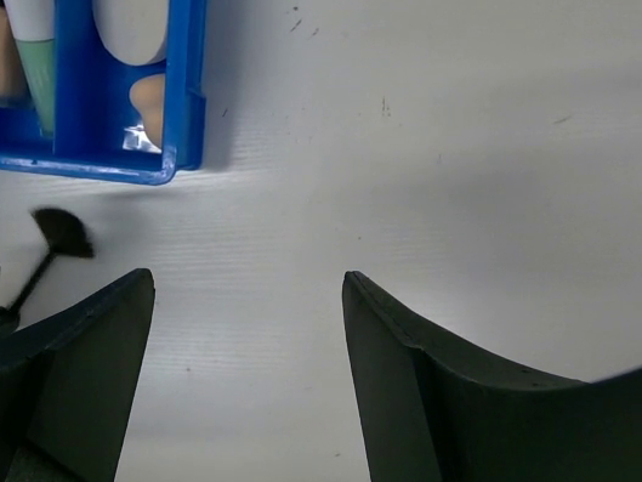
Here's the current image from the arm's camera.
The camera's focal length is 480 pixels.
Input: Tell me whether the jaws would still fall short of the mint-green tube once pushed 0.4 meters along their axis. Yes or no?
Output: No.
Input: What direction, left or right, puts the gripper in line with the mint-green tube? Use a full sentence.
Output: Compared with the jaws, the mint-green tube is off to the left.
